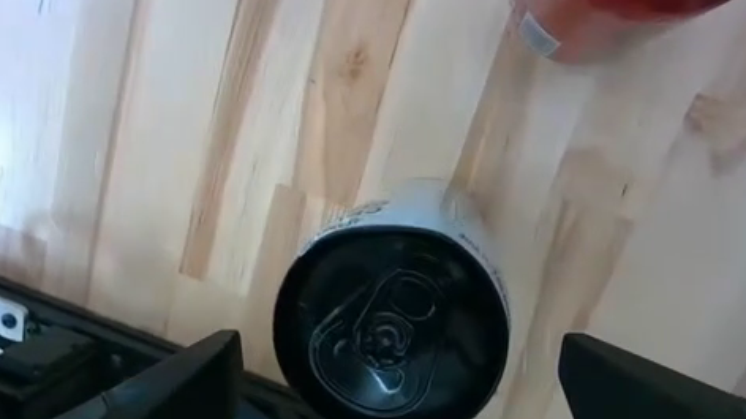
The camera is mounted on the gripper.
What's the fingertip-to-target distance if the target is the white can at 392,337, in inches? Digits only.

0.3

